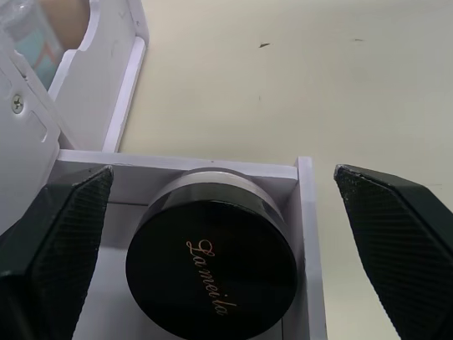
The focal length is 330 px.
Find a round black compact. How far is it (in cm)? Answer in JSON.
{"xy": [211, 266], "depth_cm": 9.3}
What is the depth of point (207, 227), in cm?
9.0
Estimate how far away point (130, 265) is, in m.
0.095
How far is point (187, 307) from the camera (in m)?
0.098
